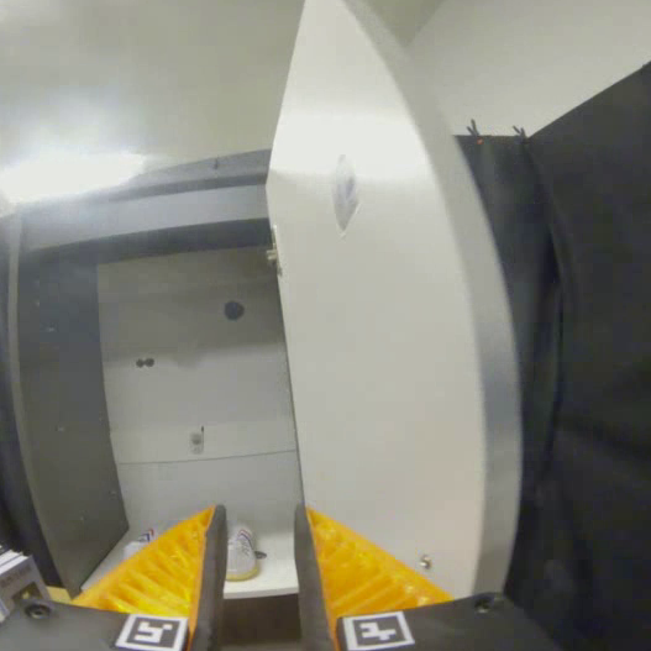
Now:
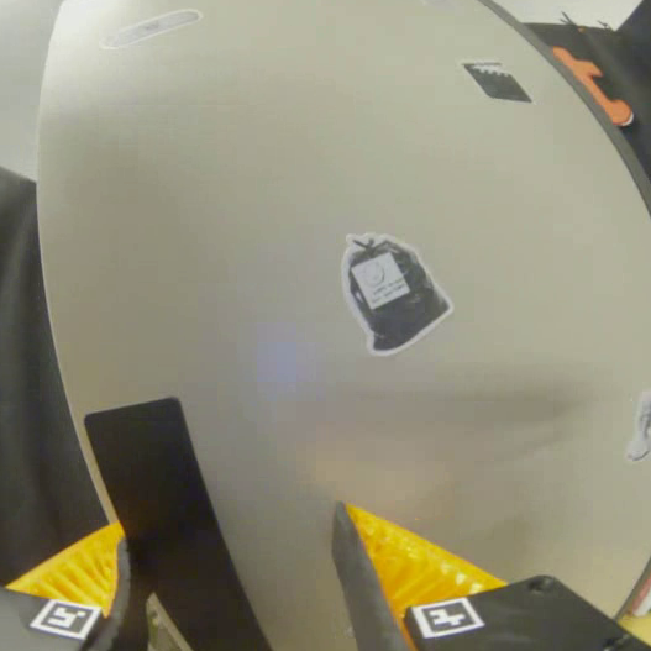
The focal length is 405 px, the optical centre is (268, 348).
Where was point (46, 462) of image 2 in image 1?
out of view
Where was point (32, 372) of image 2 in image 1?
out of view
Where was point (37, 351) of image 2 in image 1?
out of view
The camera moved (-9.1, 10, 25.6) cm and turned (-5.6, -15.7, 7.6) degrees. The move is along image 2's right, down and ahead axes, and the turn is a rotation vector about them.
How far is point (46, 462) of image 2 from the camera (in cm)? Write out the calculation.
Same point in image 1: out of view, so can't triangulate
Depth ~ 73.2 cm
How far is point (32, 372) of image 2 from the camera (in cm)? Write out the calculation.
Same point in image 1: out of view, so can't triangulate
Depth ~ 78.0 cm
